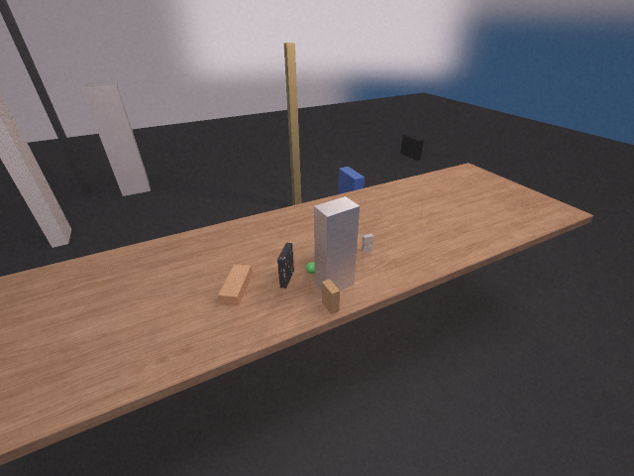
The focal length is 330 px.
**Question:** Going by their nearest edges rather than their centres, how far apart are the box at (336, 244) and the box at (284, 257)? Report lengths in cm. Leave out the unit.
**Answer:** 7

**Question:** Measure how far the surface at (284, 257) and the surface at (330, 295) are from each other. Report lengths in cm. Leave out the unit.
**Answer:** 15

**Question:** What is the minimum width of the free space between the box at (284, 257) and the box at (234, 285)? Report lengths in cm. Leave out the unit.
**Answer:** 9

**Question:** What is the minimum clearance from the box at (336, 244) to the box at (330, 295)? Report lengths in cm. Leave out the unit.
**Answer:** 1

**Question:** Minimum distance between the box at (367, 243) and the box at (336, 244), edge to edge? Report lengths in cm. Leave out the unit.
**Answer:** 11

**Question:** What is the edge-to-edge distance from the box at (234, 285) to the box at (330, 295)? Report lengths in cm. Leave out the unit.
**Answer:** 20

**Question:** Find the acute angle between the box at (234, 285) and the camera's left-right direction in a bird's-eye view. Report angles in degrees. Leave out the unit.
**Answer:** 83

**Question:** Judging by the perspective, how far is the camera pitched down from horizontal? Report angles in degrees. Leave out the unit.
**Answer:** 34

